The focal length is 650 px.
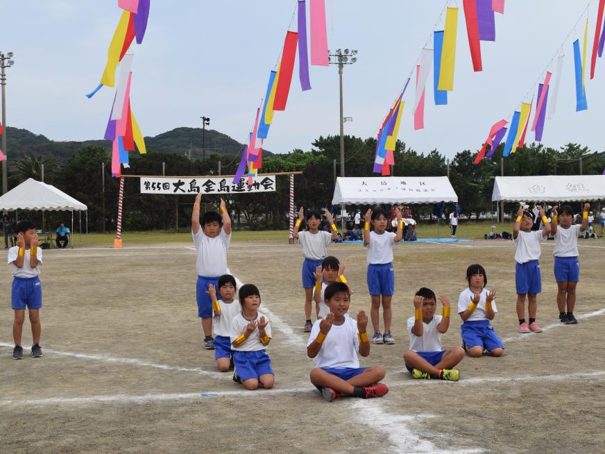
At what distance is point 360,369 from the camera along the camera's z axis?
548 centimetres

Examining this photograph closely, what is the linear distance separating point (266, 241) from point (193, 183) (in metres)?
4.76

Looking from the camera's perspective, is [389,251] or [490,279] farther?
[490,279]

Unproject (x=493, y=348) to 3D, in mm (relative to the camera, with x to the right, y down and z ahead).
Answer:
(2024, 1290, 6943)

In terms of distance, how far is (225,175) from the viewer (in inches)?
1267

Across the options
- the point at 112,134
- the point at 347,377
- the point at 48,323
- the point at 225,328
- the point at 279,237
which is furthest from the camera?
the point at 279,237

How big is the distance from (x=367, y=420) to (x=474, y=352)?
253 cm

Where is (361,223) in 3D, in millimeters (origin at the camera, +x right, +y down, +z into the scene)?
(3397, -179, 37438)

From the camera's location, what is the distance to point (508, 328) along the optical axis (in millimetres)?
8737

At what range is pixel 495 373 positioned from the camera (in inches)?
243

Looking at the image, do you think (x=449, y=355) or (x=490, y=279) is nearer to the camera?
(x=449, y=355)

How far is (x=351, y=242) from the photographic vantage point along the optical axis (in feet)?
101

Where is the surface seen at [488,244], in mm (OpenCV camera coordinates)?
(8158, 745, 28707)

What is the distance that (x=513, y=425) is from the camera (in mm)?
4570

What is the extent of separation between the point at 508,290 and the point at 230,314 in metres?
7.83

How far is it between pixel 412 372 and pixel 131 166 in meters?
59.1

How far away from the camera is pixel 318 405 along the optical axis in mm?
5149

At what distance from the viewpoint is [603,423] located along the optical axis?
458cm

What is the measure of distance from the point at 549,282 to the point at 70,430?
11652 millimetres

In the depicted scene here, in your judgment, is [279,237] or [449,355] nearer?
[449,355]

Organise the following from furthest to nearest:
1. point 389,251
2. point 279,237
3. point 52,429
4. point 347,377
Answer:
1. point 279,237
2. point 389,251
3. point 347,377
4. point 52,429

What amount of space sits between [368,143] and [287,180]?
21.8 m

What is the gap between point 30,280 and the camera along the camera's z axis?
281 inches
